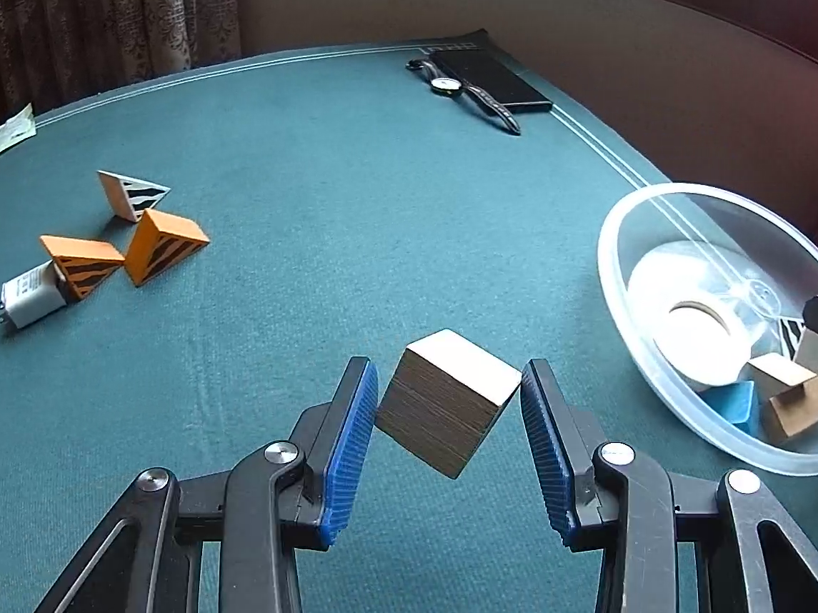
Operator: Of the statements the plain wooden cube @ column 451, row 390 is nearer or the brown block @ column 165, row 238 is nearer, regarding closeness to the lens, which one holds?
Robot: The plain wooden cube is nearer.
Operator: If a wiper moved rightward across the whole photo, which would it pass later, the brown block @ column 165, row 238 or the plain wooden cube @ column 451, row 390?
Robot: The plain wooden cube.
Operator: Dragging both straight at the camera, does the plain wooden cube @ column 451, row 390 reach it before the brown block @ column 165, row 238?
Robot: Yes.
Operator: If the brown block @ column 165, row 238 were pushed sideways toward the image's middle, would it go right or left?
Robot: Right.
